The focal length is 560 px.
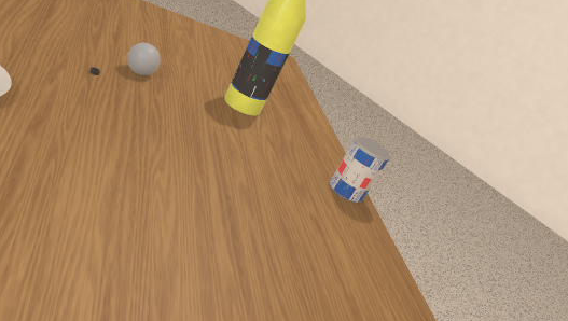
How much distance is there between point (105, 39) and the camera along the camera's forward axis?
4.004 feet

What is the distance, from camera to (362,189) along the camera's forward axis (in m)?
1.075

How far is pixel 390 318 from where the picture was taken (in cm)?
83.1

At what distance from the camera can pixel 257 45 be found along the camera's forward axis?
3.801 feet

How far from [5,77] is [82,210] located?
308 mm

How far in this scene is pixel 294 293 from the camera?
30.56 inches

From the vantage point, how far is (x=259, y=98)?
120.9cm

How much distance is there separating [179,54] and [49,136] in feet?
1.904

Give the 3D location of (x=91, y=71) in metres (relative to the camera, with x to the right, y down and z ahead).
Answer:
(-0.372, -0.172, 1.051)

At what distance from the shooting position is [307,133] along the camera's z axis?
1.288m

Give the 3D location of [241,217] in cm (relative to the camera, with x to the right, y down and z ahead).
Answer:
(-6.6, 8.9, 87.5)

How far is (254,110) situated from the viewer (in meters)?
1.224

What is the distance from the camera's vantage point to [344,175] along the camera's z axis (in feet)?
3.520

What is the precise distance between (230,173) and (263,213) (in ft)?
0.347

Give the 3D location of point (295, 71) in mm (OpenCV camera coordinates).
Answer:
(34, -261, 1645)
